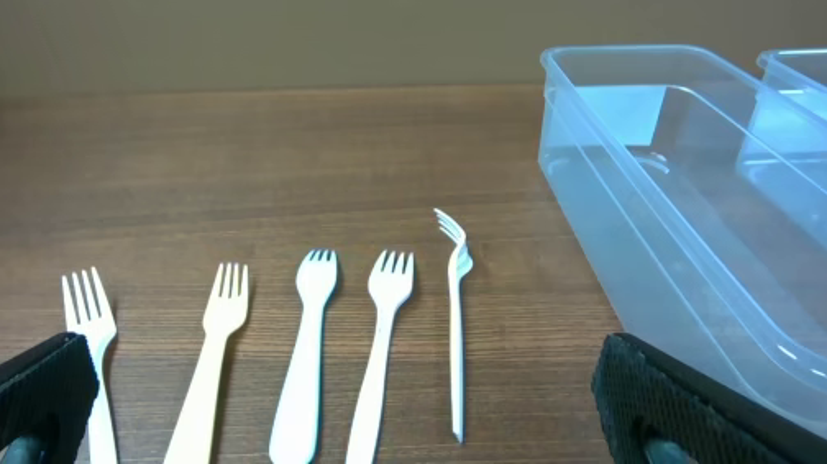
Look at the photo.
<question>What distance along the pointing axis separates the jaws from the thin white utensil at (294, 432)?
Options: 22 cm | 46 cm | 5 cm | 11 cm</question>
<answer>11 cm</answer>
<question>Relative to the hand, does the white fork at (102, 332) fall on the left or right?
Options: left | right</question>
<answer>left</answer>
<question>What forward distance along the tool axis separates the fingertips from the white fork at (102, 332)?
Options: 9 cm | 65 cm | 17 cm | 34 cm</question>
<answer>17 cm</answer>
<question>wrist camera: gripper needs up or down to point at the thin white utensil at (294, 432)?
Options: down | up</question>
<answer>down</answer>
